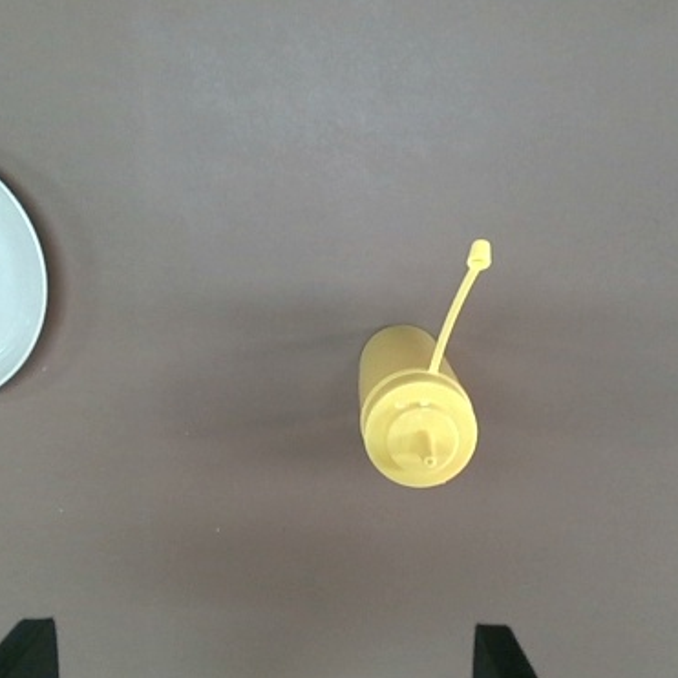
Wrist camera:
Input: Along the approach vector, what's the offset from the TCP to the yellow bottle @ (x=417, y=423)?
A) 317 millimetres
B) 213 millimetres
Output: B)
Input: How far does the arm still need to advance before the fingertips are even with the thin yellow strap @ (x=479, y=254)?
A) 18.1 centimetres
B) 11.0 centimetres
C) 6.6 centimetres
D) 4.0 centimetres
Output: A)
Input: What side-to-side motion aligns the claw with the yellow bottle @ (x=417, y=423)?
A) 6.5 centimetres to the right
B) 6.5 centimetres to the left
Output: A)
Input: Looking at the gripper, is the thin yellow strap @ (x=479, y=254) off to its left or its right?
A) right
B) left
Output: A)
